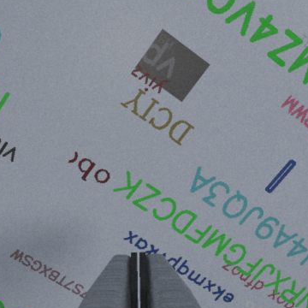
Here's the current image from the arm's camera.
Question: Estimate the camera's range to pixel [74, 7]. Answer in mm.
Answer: Somewhere near 136 mm.

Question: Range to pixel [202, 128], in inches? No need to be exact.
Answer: Roughly 6 in.

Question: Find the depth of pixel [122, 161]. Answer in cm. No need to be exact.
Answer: Pixel [122, 161] sits about 16 cm away.

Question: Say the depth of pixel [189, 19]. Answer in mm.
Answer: Looks like 139 mm.

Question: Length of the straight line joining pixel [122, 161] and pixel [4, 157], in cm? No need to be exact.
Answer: Roughly 4 cm in a straight line.

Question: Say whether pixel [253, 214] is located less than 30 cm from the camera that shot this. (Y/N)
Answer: Y.

